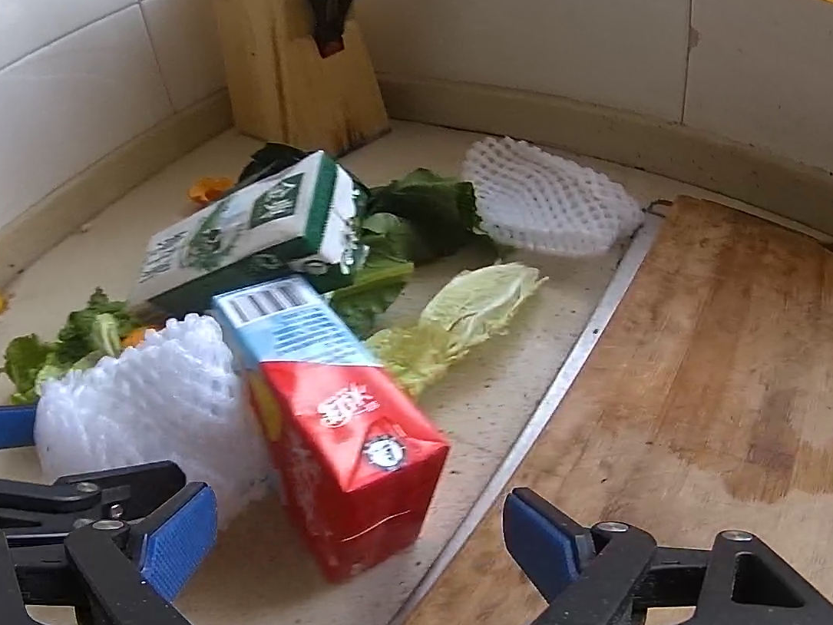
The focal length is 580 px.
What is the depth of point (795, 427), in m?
0.205
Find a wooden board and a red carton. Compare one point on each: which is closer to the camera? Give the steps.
Wooden board: at (748, 382), depth ~ 22.6 cm
Red carton: at (342, 435), depth ~ 18.7 cm
Comparison: 18.7 < 22.6
Closer to the camera: red carton
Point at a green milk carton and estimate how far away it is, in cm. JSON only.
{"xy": [249, 229], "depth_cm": 25.3}
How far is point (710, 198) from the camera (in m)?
0.361
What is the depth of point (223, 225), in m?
0.268
